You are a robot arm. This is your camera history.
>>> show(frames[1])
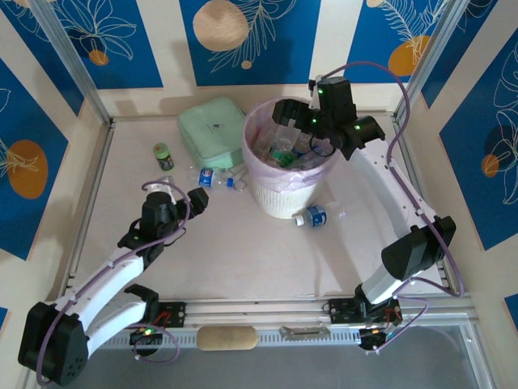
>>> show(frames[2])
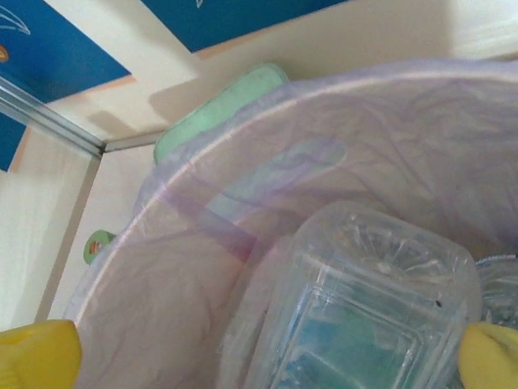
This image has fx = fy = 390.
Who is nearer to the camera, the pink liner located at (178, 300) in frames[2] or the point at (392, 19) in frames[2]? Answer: Measured from the camera, the closer of the pink liner located at (178, 300) in frames[2] and the point at (392, 19) in frames[2] is the pink liner located at (178, 300) in frames[2].
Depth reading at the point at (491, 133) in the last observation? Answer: The camera sees the point at (491, 133) in the last observation at a depth of 14.2 cm.
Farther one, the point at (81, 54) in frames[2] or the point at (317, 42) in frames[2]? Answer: Of the point at (81, 54) in frames[2] and the point at (317, 42) in frames[2], the one sitting further away is the point at (81, 54) in frames[2].
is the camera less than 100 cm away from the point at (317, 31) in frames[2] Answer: yes
